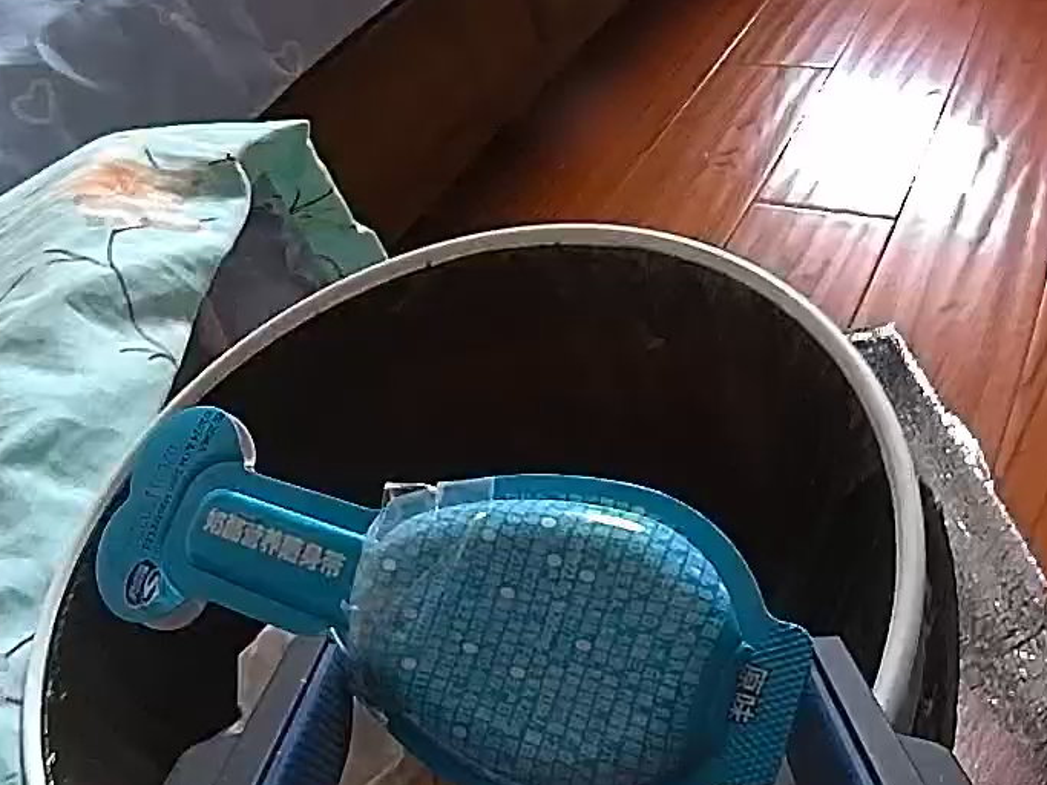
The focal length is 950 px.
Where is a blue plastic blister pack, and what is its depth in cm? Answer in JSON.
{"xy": [569, 643], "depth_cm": 10.9}
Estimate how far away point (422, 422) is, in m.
0.267
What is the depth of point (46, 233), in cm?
31.3
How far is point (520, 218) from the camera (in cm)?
107.1
